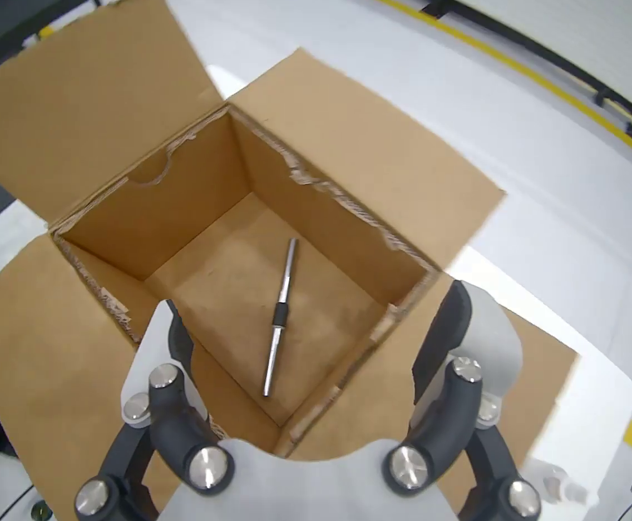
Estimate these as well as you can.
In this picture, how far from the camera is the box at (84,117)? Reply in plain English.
Around 10.0 inches.
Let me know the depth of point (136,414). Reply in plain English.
Depth: 3.1 inches.
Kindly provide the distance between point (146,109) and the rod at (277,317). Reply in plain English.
My estimate is 11.1 inches.
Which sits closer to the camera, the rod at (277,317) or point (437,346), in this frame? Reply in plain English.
Point (437,346) is closer.
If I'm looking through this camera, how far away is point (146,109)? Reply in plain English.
Looks like 11.1 inches.
